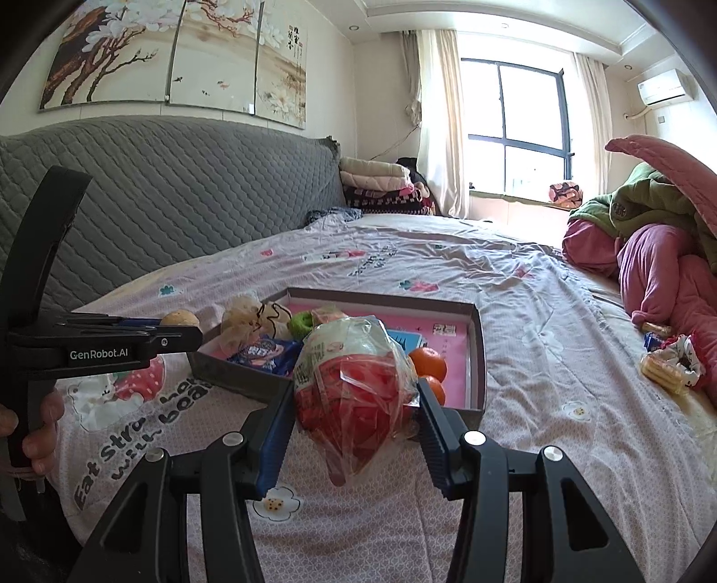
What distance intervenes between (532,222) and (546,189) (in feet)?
1.397

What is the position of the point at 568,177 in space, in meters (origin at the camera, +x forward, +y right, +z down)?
(2.555, 2.668, -1.527)

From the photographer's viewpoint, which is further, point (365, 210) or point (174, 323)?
point (365, 210)

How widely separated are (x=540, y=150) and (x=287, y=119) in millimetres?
3010

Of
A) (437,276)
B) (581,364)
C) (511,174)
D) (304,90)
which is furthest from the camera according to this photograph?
(511,174)

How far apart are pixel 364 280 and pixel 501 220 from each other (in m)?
2.581

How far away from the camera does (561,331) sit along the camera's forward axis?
1.110ft

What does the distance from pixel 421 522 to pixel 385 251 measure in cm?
68.1

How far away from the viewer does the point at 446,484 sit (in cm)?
5.8

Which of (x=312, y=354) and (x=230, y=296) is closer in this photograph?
(x=312, y=354)

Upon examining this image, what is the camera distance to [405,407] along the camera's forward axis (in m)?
0.089

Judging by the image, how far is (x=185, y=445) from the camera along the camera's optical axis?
174mm

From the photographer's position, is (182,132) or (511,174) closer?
(182,132)

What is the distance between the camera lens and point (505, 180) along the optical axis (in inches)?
116.07

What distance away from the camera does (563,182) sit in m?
2.140

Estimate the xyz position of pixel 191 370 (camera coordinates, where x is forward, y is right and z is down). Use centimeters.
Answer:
(26.7, -19.2, 8.7)

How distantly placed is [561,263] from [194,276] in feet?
3.419

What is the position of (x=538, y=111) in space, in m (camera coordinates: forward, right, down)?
(2.427, 2.296, -2.379)

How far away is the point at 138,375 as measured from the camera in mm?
241

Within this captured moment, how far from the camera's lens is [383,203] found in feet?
6.494

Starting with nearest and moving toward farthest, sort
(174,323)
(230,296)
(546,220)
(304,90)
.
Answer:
(174,323), (230,296), (304,90), (546,220)

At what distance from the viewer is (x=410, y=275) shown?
1.901 feet

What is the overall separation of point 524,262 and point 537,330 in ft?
1.176
